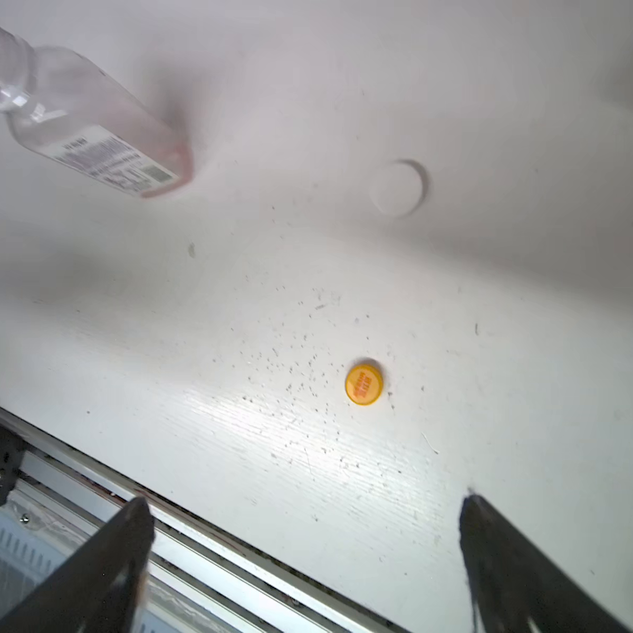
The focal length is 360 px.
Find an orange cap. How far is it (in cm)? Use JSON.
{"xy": [363, 383], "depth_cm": 27.8}
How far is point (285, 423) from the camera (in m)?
0.31
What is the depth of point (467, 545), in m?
0.09
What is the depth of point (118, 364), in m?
0.35
